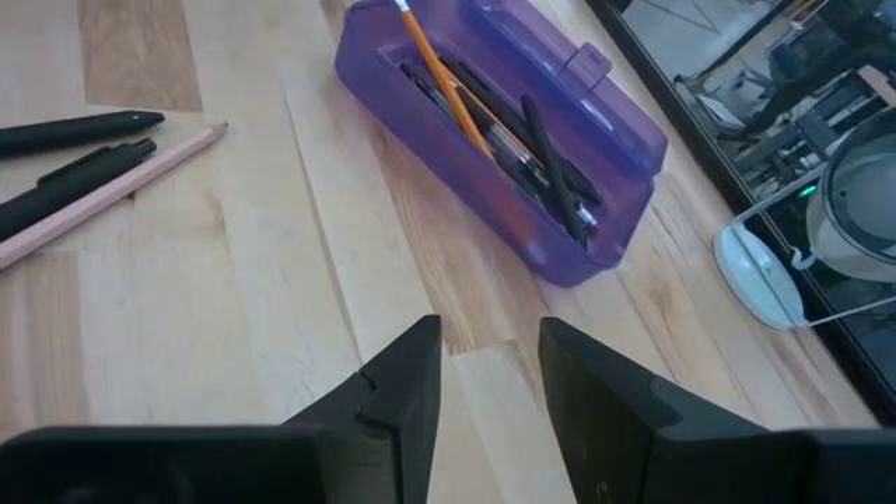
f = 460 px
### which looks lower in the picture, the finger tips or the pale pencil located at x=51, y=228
In the picture, the finger tips appear lower than the pale pencil located at x=51, y=228.

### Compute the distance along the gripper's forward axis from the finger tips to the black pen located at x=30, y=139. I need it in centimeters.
Approximately 8.1 centimeters.

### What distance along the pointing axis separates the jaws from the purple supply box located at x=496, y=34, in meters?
It's 0.290 meters.

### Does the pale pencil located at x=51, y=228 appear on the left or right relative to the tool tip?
Left, I think.

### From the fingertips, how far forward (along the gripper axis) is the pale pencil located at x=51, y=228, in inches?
The pale pencil located at x=51, y=228: 2.3 inches.

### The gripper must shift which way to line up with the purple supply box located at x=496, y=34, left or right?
Should be right.

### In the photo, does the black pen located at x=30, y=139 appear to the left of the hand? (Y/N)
Y

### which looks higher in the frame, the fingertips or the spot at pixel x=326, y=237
In the frame, the spot at pixel x=326, y=237 appears higher than the fingertips.

